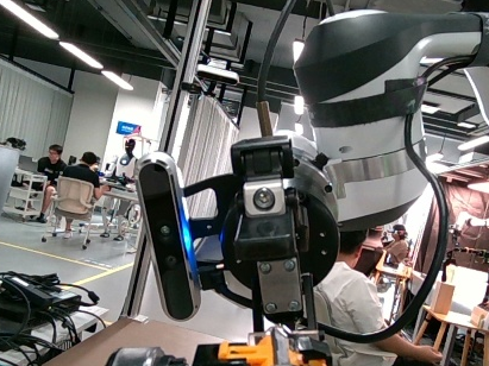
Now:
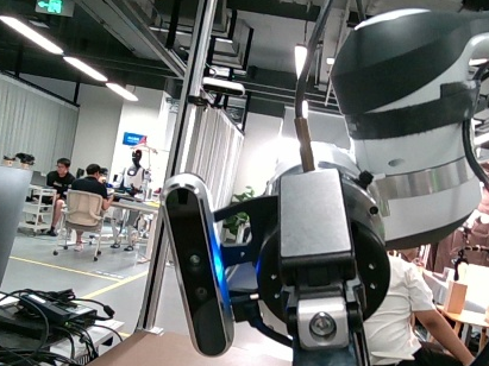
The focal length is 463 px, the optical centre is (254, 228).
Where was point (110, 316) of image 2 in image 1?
[94, 302]
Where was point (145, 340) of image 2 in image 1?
[129, 327]
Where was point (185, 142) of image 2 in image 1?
[177, 129]
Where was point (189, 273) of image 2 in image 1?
[160, 243]
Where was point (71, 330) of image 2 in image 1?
[54, 315]
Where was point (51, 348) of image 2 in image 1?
[32, 332]
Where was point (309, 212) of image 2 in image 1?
moved
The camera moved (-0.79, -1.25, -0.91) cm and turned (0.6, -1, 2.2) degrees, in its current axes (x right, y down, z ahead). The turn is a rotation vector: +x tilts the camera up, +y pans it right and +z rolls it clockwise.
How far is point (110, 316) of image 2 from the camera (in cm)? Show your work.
In image 1: (94, 302)
Lens distortion: small
Without the rotation = (94, 302) rotated by (-0.6, 1, -2.2) degrees = (106, 312)
Disparity in x = 106 − 110 = -4 px, too small to triangulate
Depth by eye ≈ 135.8 cm
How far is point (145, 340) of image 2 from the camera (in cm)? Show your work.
In image 1: (129, 327)
Lens distortion: small
Without the rotation = (129, 327) rotated by (-0.6, 1, -2.2) degrees = (141, 336)
Disparity in x = 141 − 145 = -4 px, too small to triangulate
Depth by eye ≈ 132.8 cm
